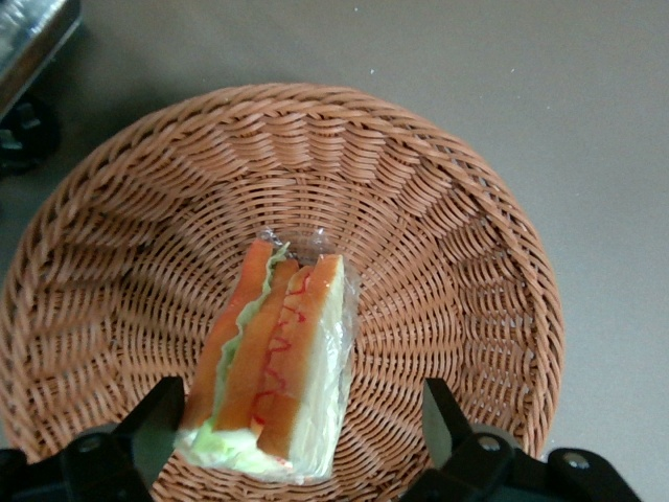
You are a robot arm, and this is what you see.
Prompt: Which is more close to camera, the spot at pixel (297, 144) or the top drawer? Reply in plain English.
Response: I'd need a view that shows the top drawer, and this one doesn't.

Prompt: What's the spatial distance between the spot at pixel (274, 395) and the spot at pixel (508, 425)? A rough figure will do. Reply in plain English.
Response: In the real scene, the spot at pixel (274, 395) and the spot at pixel (508, 425) are separated by 16 cm, point to point.

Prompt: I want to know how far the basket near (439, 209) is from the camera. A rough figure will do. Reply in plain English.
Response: In this image, the depth of the basket near (439, 209) is roughly 23 cm.

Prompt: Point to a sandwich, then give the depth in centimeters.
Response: (274, 361), 15 cm

